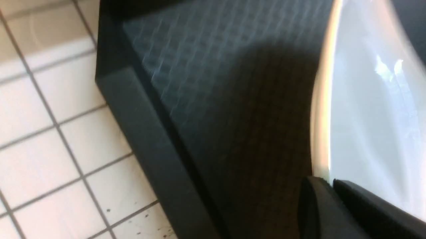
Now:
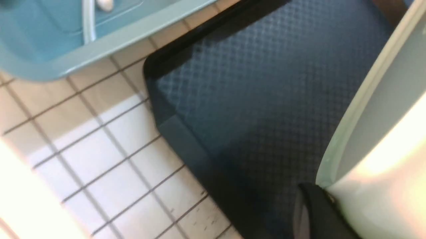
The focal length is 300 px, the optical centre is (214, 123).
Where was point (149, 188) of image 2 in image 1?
[80, 173]
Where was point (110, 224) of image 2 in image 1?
[12, 215]
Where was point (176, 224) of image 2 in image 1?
[110, 230]
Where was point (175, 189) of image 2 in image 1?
[117, 183]
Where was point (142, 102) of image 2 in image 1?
[95, 50]
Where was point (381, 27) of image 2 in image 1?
out of view
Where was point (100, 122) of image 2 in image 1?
[27, 68]
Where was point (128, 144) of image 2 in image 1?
[62, 105]
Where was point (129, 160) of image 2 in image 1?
[58, 128]
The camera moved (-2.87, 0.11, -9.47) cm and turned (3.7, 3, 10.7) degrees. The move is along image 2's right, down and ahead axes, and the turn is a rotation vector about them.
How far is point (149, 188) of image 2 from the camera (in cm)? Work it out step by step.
Same point in image 1: (80, 173)
Lens distortion: small
Without the rotation = (80, 173) rotated by (-3.7, -3, -10.7) degrees = (73, 221)
Shift in x = 73 - 149 = -76 px
Pixels from centre = 73 - 214 = -141 px
Depth = (focal length * move right - pixels from centre * move ahead) / shift = (300 * (-2.87) - (-141) * (-9.47)) / (-76) = (-861 - 1335.27) / (-76) = -2196.27 / (-76) = 28.9 cm
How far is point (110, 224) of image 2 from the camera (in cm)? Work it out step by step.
Same point in image 1: (12, 215)
Lens distortion: small
Without the rotation = (12, 215) rotated by (-3.7, -3, -10.7) degrees = (7, 281)
Shift in x = 7 - 110 = -103 px
Pixels from centre = 7 - 214 = -207 px
Depth = (focal length * move right - pixels from centre * move ahead) / shift = (300 * (-2.87) - (-207) * (-9.47)) / (-103) = (-861 - 1960.29) / (-103) = -2821.29 / (-103) = 27.4 cm
